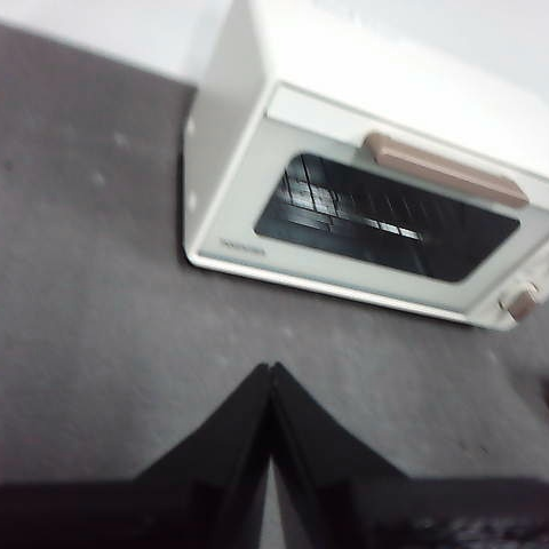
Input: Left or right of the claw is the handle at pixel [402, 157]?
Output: The answer is right.
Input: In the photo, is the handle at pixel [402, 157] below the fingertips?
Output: No.
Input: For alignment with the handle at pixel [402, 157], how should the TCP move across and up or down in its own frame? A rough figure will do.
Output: The gripper should go 0.09 m right and 0.02 m up.
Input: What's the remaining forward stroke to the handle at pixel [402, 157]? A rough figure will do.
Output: That'd be 0.25 m.
